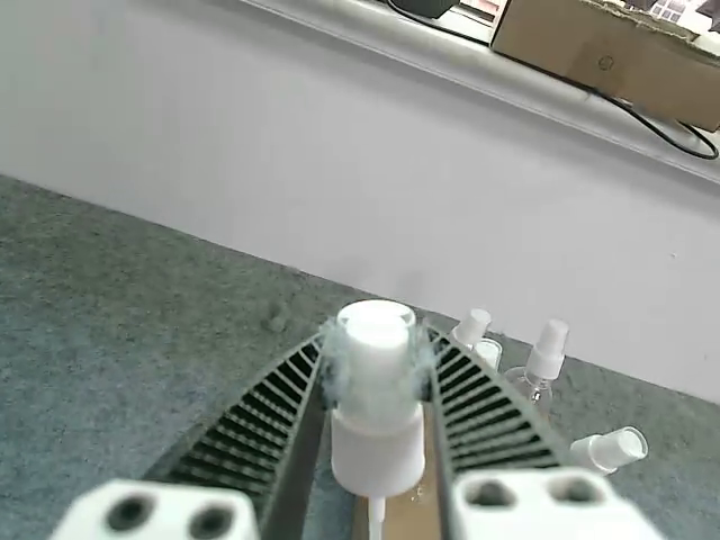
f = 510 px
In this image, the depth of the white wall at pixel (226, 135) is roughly 18 in.
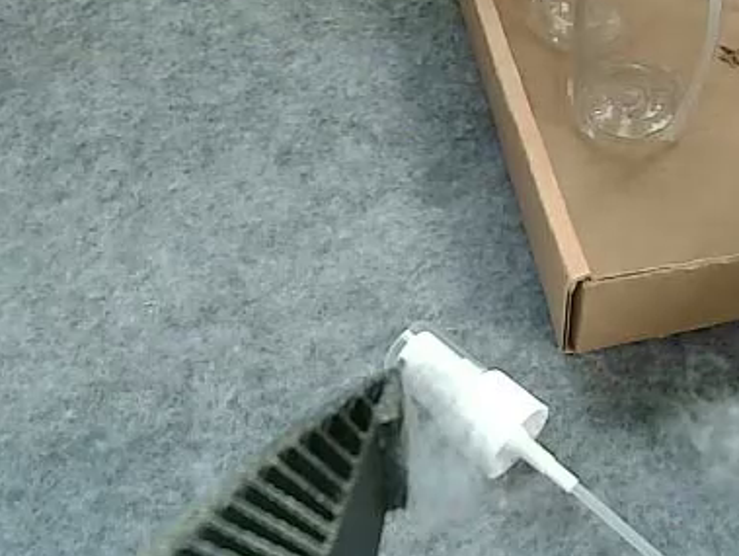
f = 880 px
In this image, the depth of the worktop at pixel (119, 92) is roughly 12 in.
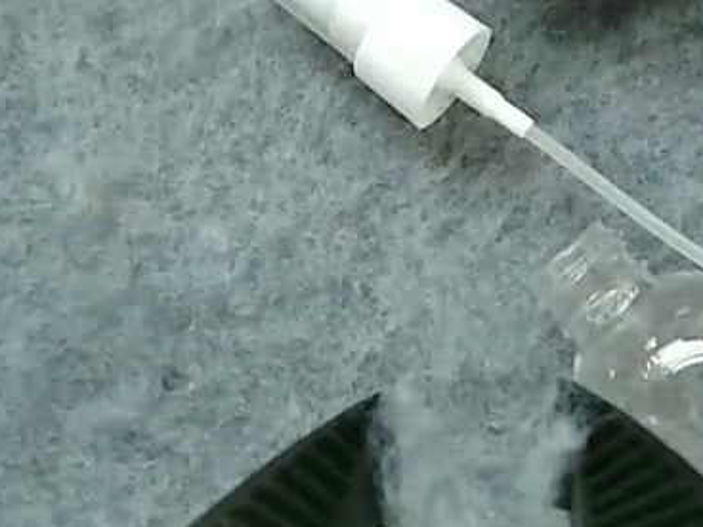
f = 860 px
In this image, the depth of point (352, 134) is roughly 7 in.
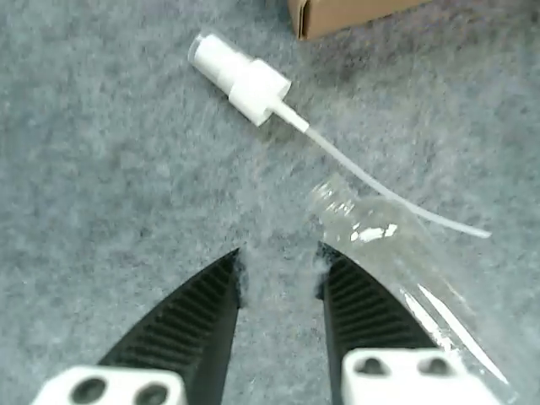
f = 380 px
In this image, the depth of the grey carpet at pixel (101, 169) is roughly 7 in.
